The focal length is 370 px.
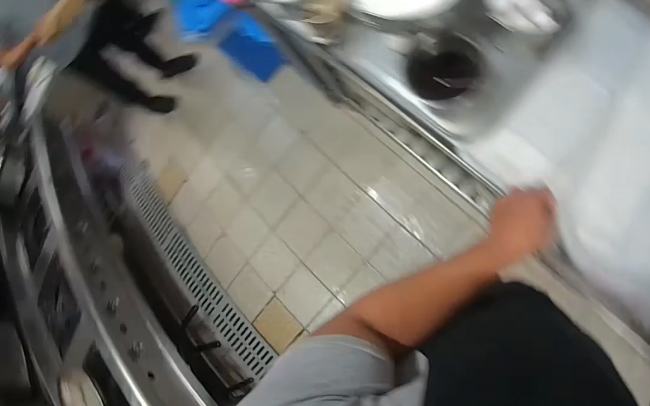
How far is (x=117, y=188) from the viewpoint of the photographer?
221.8 cm

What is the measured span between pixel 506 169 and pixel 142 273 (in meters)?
1.640

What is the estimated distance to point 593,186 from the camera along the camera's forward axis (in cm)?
49.5

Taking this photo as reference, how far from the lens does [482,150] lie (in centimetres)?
59.5

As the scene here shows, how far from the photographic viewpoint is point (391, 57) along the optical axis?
642 millimetres

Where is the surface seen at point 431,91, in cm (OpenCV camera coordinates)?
(24.1, -26.1, 80.7)

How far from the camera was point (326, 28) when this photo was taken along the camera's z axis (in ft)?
2.579

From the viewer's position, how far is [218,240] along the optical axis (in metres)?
1.754

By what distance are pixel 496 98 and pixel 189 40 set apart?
1278 millimetres

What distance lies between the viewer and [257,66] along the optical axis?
1.642 meters

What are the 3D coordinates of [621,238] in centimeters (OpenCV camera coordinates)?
(48.5, 6.9, 46.9)

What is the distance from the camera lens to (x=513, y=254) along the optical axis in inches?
17.62

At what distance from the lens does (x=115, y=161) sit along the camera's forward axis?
2.255 metres

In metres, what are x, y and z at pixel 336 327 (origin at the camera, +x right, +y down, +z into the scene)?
(0.009, 0.137, 0.397)

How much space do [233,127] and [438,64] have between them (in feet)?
3.865
